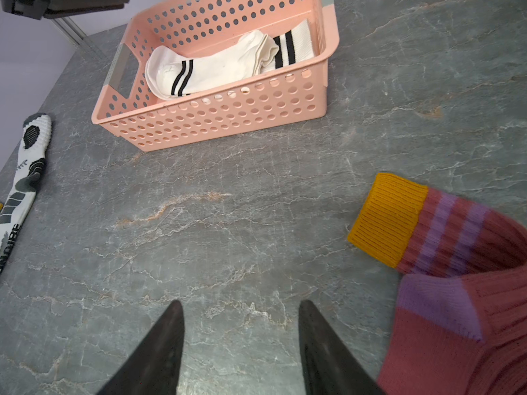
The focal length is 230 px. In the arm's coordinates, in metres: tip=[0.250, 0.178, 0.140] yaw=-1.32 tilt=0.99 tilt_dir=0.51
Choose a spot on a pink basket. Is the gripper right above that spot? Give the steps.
Pink basket: pixel (197, 23)
Where the gripper would land: (293, 315)
Offset right in the picture ~ -0.102 m
Offset up in the picture ~ 0.373 m
Picture right, in the arm's axes = (cos(yaw), sin(yaw)) = (cos(-1.32), sin(-1.32)) = (0.248, -0.969)
Picture up, in the arm's axes = (-sin(yaw), cos(yaw)) = (0.969, 0.248)
Move = offset right * picture right + offset up * picture up = -0.102 * (0.248, -0.969) + 0.373 * (0.969, 0.248) = (0.336, 0.191) m
Target = tip + move = (0.250, 0.178) + (0.336, 0.191) = (0.586, 0.369) m
Distance to move = sqrt(0.336**2 + 0.191**2) = 0.386 m
Lined up (within 0.02 m)? 0.386 >= 0.02, so no
